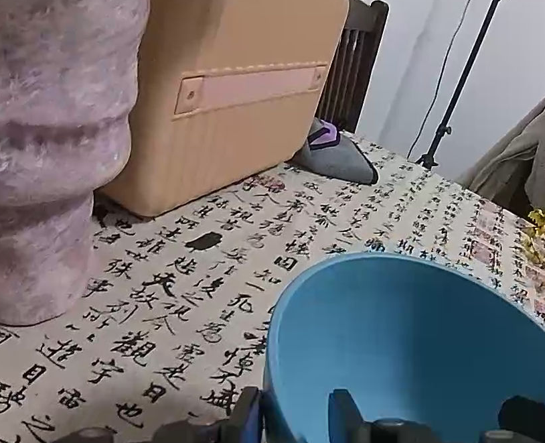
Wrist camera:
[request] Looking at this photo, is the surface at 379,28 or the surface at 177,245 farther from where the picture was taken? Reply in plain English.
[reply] The surface at 379,28 is deeper.
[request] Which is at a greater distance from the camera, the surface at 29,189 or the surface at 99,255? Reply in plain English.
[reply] My answer is the surface at 99,255.
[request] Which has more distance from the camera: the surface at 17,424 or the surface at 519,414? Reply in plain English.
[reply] Looks like the surface at 17,424.
